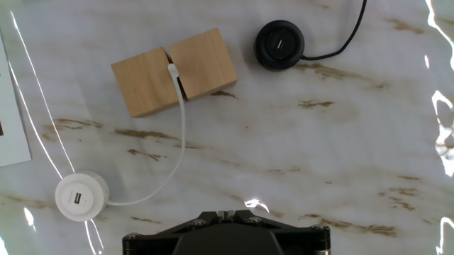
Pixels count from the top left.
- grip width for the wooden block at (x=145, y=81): 0.055 meters
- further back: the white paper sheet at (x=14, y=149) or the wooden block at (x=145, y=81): the white paper sheet
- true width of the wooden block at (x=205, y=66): 0.057 meters
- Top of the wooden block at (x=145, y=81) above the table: 0.059 meters
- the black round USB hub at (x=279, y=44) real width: 0.058 meters
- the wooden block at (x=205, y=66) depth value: 0.350 meters
